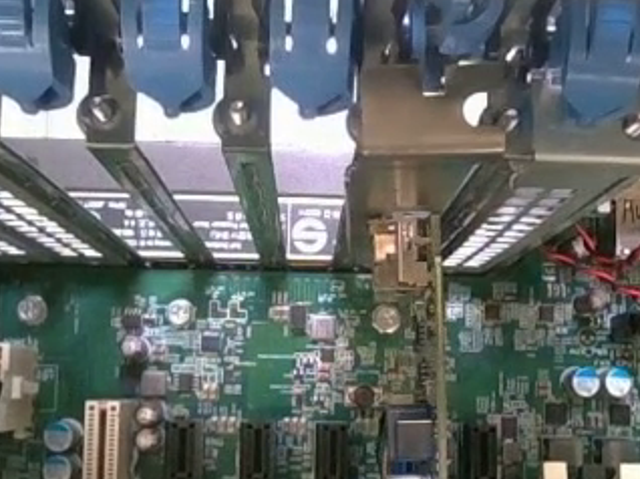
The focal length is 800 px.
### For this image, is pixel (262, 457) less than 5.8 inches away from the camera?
No.

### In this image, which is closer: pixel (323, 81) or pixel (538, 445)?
pixel (323, 81)

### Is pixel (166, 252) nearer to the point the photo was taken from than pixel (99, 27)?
No.

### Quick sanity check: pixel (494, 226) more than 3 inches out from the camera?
Yes.

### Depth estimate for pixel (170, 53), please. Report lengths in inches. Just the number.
4.4

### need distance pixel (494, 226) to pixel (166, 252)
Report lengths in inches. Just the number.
3.5

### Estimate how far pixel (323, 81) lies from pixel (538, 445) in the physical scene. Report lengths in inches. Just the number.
5.8

